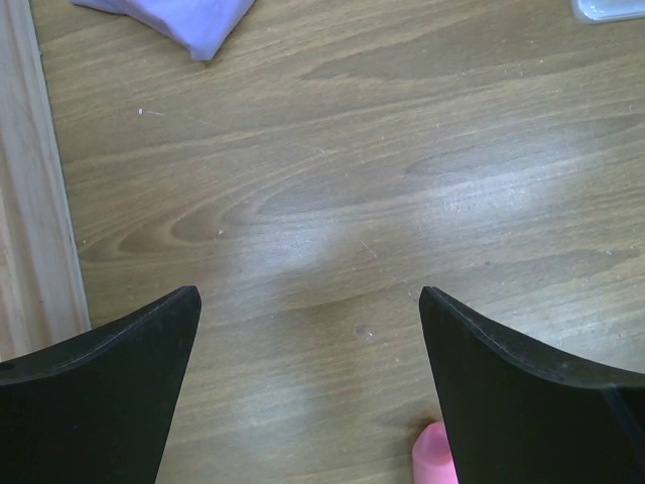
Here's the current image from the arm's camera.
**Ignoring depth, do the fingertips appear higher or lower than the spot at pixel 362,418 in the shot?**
Higher

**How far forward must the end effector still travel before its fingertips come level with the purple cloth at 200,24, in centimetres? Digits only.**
16.0

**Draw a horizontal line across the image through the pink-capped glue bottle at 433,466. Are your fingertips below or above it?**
Above

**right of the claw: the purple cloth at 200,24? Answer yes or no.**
No

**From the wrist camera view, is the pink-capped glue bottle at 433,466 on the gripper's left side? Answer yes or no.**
No

